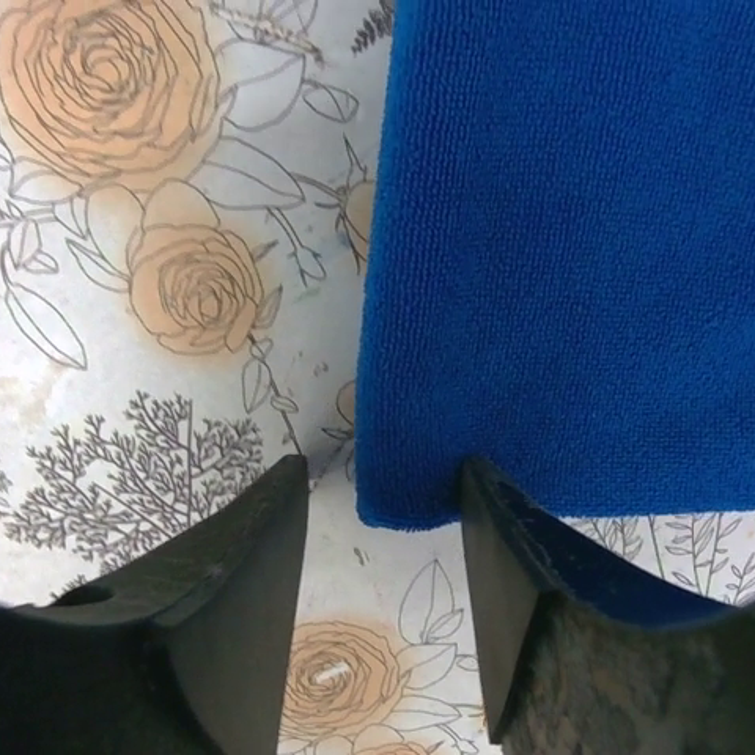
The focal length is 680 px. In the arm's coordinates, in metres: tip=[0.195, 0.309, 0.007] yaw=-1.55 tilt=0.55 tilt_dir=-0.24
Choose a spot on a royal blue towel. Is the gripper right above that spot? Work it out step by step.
Royal blue towel: at (705, 287)
Going straight down, the gripper lands at: (381, 465)
Offset right in the image ≈ 0.070 m
Offset up in the image ≈ 0.038 m
Image right, in the arm's axes = (cos(yaw), sin(yaw)) = (cos(-1.55), sin(-1.55)) = (0.021, -1.000)
Image up, in the arm's axes = (-sin(yaw), cos(yaw)) = (1.000, 0.021)
Move = offset right · image right + offset up · image up = 0.070 · (0.021, -1.000) + 0.038 · (1.000, 0.021) = (0.039, -0.069) m
Target = tip + move = (0.195, 0.309) + (0.039, -0.069) = (0.234, 0.240) m
Distance to move = √(0.039² + (-0.069)²) = 0.079 m
Lined up (within 0.02 m)? 0.079 ≥ 0.02, so no
